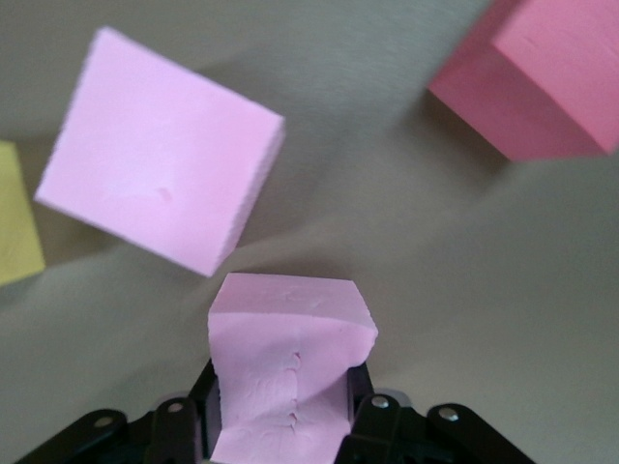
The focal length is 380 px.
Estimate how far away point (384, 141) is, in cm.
18.5
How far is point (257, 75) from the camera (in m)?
0.176
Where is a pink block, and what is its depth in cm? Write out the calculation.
Location: (164, 155)
Edge pixels: (123, 236), (195, 73)
Span in pixels = √((195 - 123)² + (236 - 73)²) = 178 px
Physical span ≈ 5.8 cm
Depth = focal length · physical span / span in pixels = 380 · 5.8 / 178 = 12.4 cm
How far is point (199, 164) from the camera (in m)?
0.122
